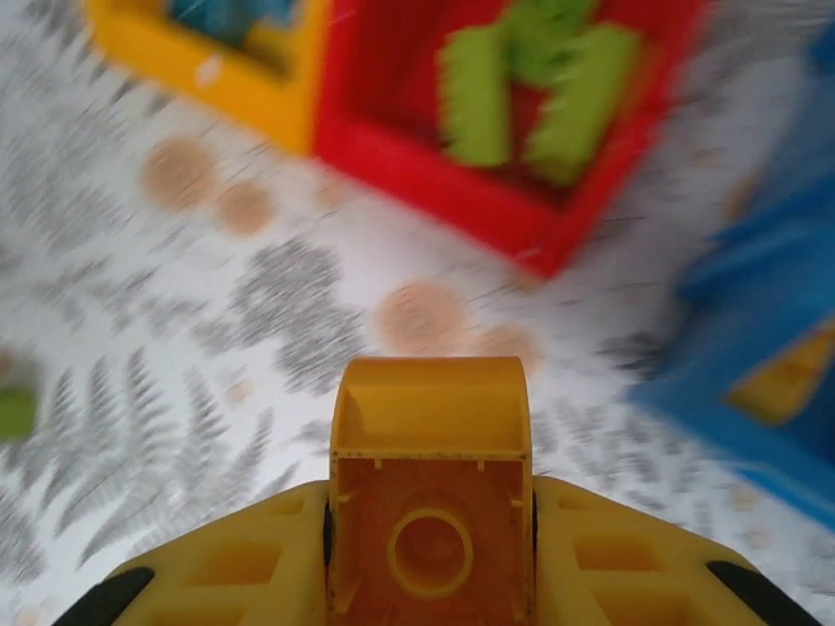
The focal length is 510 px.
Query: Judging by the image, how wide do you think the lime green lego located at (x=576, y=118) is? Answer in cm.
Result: Roughly 2.6cm.
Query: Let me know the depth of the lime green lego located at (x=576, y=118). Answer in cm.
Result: Maybe 21.4cm.
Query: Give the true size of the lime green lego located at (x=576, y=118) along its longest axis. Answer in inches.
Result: I'd put the lime green lego located at (x=576, y=118) at 2.8in.
